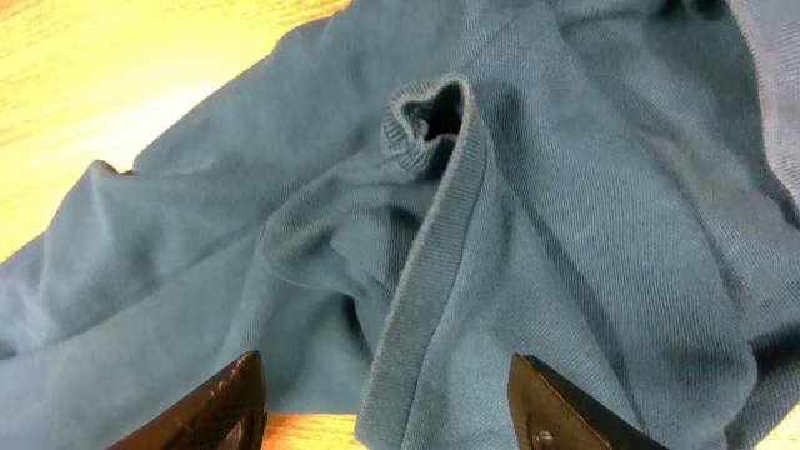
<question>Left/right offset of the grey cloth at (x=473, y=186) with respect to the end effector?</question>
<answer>For the grey cloth at (x=473, y=186): 2.9 cm to the right.</answer>
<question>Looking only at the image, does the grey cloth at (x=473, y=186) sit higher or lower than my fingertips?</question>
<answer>The grey cloth at (x=473, y=186) is higher in the image.</answer>
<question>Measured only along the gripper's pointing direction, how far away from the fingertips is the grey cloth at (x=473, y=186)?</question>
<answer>The grey cloth at (x=473, y=186) is 7.8 cm ahead.</answer>
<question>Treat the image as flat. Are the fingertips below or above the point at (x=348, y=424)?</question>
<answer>The fingertips appear above the point at (x=348, y=424) in the image.</answer>
